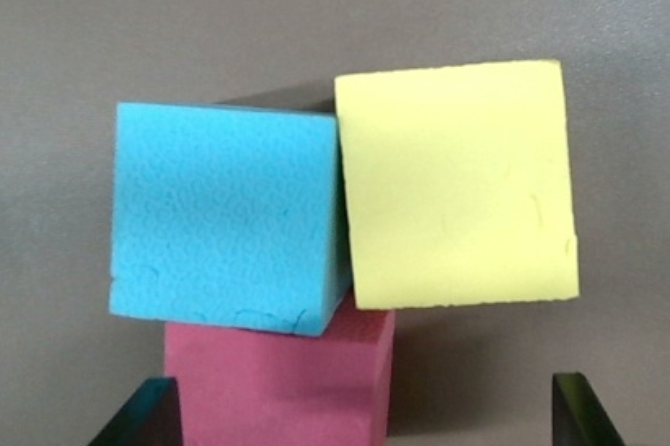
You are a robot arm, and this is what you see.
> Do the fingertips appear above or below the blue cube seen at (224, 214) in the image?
Below
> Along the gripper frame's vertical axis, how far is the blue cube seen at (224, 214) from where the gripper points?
Up: 1.7 inches
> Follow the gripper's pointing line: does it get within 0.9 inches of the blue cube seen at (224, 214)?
No
